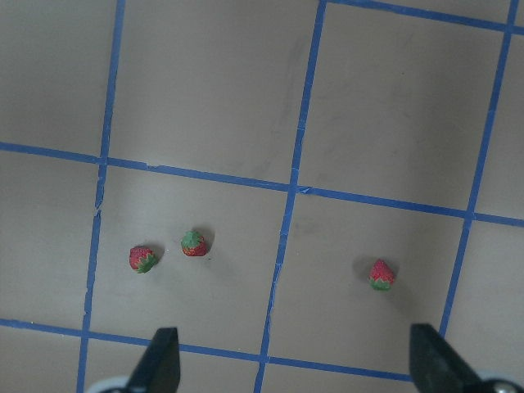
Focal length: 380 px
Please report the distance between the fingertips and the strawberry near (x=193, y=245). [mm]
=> 323
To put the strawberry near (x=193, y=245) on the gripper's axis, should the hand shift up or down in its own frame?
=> down
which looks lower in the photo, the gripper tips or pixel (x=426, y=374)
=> pixel (x=426, y=374)
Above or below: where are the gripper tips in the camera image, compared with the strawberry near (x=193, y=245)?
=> below
